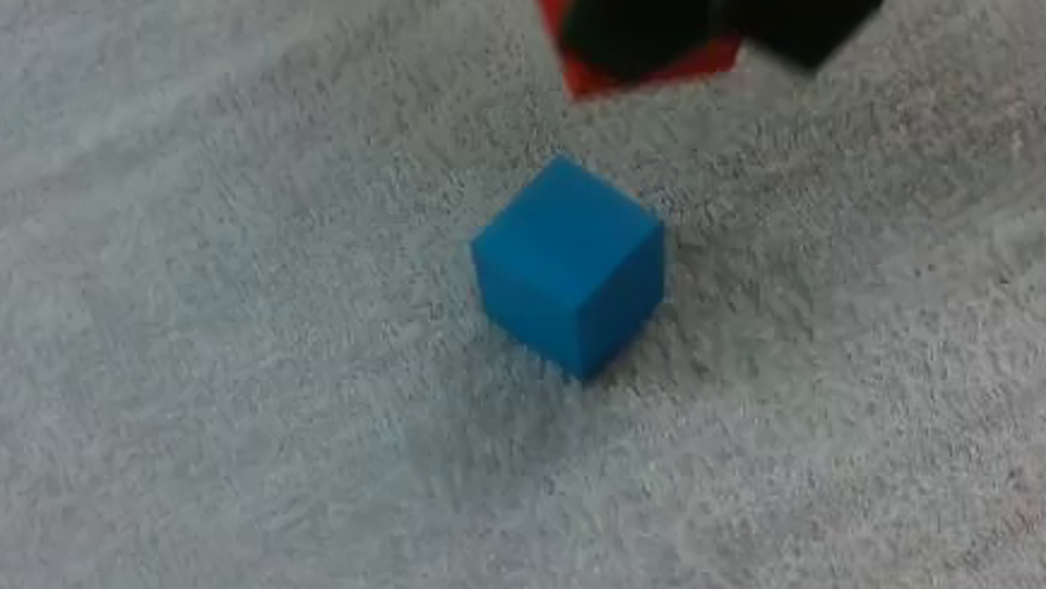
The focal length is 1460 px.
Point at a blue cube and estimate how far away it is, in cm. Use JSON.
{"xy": [571, 260], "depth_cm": 36.2}
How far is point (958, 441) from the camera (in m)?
0.368
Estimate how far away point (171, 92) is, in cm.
44.6
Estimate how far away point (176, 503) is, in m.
0.386
